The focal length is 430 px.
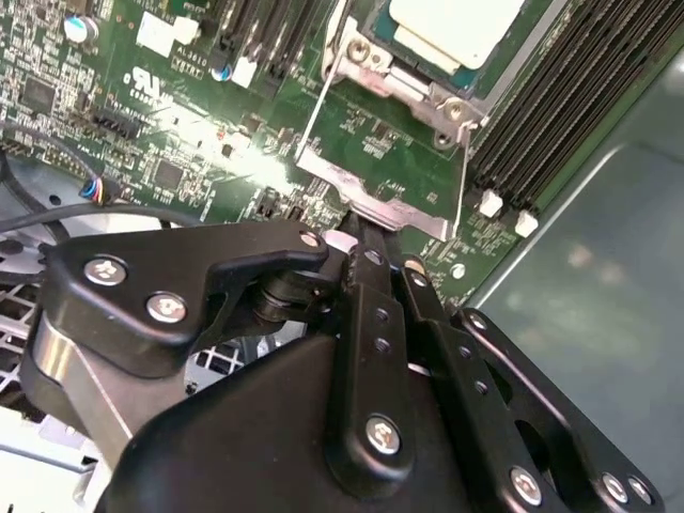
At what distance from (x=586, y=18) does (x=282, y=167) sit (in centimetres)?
13.5

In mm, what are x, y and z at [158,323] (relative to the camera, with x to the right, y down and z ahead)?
(-28, 11, 66)

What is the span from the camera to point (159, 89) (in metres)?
0.174

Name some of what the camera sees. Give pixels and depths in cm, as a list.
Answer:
- cpu cover (374, 202): 17.4 cm

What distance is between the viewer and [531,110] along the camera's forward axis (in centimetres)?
18.0

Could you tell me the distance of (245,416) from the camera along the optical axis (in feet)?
0.204

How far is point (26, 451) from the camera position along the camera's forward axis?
0.163 metres

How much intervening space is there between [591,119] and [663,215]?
0.176 ft

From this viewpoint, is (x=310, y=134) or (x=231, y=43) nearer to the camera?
(x=231, y=43)

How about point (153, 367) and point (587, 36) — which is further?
point (587, 36)

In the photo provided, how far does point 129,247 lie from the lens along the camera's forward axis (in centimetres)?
7.7

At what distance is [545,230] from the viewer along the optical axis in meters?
0.200

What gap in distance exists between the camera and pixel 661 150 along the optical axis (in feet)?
0.527

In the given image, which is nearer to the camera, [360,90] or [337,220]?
[360,90]

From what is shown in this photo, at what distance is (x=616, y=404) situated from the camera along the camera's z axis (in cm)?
22.0

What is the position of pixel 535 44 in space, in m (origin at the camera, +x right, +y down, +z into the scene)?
(0.078, -0.083, 0.166)

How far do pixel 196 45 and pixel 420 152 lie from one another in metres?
0.102

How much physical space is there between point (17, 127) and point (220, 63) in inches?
3.93
